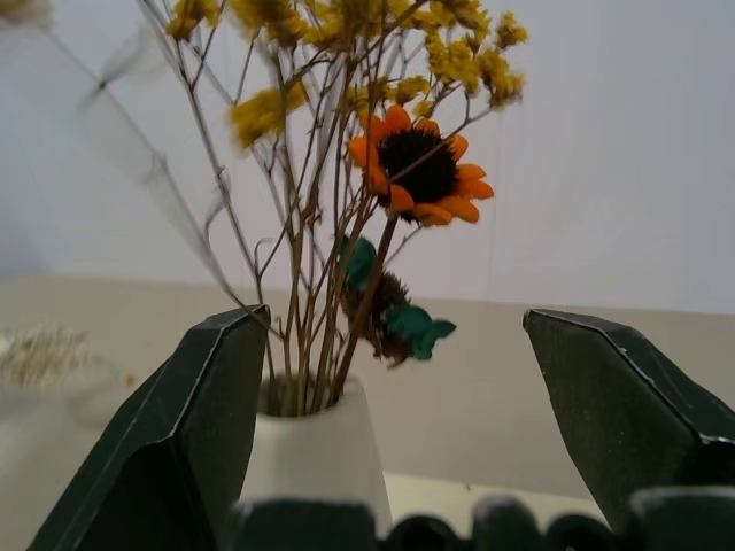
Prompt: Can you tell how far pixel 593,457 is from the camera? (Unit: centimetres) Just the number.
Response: 7.9

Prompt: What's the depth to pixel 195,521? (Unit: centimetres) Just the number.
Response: 6.3

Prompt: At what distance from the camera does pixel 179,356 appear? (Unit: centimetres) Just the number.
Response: 7.1

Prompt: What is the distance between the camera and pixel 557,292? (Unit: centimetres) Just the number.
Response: 63.7

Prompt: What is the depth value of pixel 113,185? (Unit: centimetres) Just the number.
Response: 75.8

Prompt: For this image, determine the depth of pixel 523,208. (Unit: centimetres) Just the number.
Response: 62.0

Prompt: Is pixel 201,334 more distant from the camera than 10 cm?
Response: no

